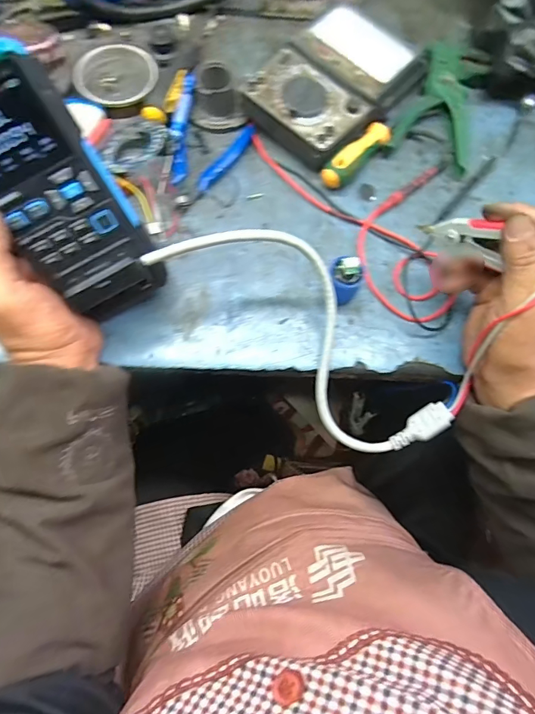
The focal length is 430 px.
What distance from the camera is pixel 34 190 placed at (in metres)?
0.296

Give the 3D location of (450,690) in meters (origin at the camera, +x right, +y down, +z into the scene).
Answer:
(0.087, 0.158, 0.203)

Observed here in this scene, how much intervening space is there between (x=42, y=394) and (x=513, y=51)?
1.773 ft

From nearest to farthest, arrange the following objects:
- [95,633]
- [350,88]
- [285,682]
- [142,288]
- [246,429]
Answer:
[285,682] < [95,633] < [142,288] < [350,88] < [246,429]

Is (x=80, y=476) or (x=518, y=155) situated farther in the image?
(x=518, y=155)

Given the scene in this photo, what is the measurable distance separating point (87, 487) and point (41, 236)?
186 millimetres

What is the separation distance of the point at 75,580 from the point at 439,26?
66.3 cm

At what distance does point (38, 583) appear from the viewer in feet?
0.897

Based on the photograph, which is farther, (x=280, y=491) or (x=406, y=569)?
(x=280, y=491)

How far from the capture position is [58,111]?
0.913 feet

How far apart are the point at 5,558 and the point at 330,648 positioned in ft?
0.700

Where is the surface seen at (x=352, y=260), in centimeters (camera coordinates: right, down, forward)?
(7.1, -8.0, 35.7)

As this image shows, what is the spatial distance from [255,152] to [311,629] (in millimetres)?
416

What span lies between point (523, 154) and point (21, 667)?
0.614 meters

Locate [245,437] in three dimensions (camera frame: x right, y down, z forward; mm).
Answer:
(-55, 202, 1083)

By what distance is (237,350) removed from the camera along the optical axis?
381 mm

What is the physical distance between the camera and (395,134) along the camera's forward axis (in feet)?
1.439

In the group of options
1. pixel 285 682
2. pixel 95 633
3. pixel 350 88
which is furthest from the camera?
pixel 350 88

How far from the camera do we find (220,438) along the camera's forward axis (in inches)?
41.84

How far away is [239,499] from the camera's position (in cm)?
51.1

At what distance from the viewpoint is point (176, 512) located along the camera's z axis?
0.577 metres

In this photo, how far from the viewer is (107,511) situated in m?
0.317

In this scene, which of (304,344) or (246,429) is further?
(246,429)
